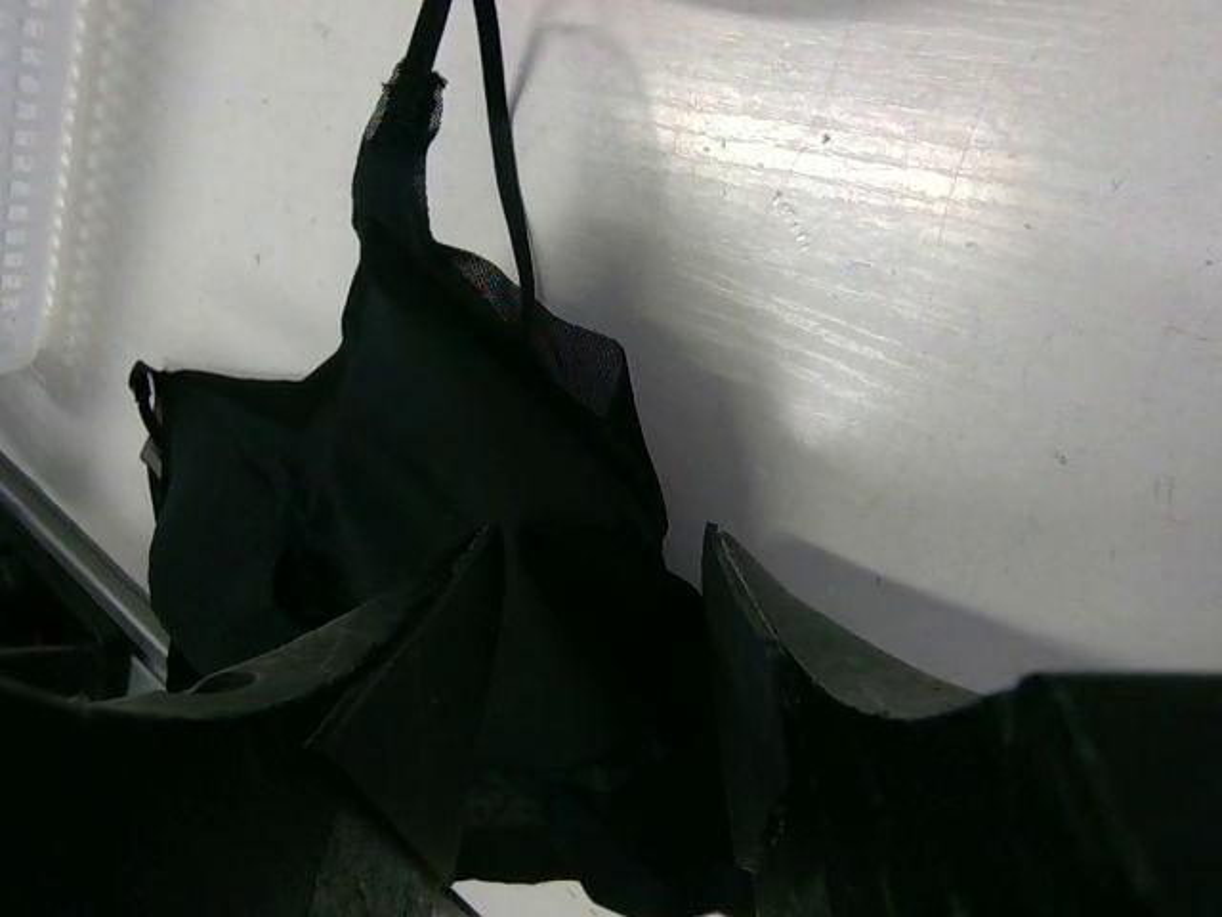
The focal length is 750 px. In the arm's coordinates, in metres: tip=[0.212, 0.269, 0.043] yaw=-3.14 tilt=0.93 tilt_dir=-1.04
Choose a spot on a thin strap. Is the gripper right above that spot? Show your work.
Thin strap: pixel (493, 96)
Spot straight below the gripper: (661, 528)
Error right in the picture ~ -0.055 m
Error up in the picture ~ 0.105 m
Picture right, in the arm's axes = (cos(yaw), sin(yaw)) = (cos(-3.14), sin(-3.14)) = (-1.000, -0.002)
Picture up, in the arm's axes = (-sin(yaw), cos(yaw)) = (0.002, -1.000)
Move = error right * picture right + error up * picture up = -0.055 * (-1.000, -0.002) + 0.105 * (0.002, -1.000) = (0.055, -0.105) m
Target = tip + move = (0.212, 0.269) + (0.055, -0.105) = (0.267, 0.164) m
Length of the move = sqrt(0.055**2 + (-0.105)**2) = 0.119 m
Lined up (within 0.02 m)? 0.119 >= 0.02, so no
